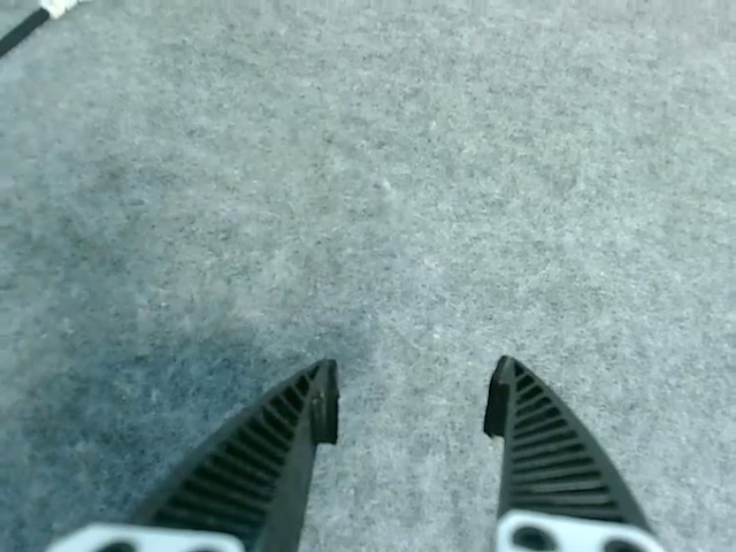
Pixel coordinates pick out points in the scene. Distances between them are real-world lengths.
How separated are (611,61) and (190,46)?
0.688 feet

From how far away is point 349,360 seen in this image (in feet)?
0.585

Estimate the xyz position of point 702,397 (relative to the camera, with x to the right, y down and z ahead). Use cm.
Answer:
(11.8, 4.4, 19.1)

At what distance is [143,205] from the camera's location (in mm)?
194

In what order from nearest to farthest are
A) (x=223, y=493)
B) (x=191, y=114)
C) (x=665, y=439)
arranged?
(x=223, y=493) < (x=665, y=439) < (x=191, y=114)

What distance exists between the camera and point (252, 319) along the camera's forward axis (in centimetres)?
18.0

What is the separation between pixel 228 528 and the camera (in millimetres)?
80

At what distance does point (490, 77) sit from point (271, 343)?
170mm

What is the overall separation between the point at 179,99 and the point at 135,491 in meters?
0.153

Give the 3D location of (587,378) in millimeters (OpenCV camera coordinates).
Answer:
(74, 37, 188)

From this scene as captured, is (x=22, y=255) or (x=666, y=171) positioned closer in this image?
(x=22, y=255)

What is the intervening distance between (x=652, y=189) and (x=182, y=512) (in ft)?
0.758

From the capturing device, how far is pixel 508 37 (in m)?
0.271

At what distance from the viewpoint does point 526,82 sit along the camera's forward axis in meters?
0.257

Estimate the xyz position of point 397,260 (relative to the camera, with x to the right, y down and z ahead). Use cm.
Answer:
(0.6, -0.6, 19.9)

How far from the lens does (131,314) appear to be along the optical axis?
17.5 centimetres

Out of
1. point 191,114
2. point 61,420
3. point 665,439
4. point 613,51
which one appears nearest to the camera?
point 61,420

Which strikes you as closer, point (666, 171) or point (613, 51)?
point (666, 171)

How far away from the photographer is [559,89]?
25.8 centimetres

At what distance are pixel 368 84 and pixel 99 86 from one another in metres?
0.114

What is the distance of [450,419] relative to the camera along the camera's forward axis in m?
0.174

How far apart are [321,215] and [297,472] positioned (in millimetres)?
120
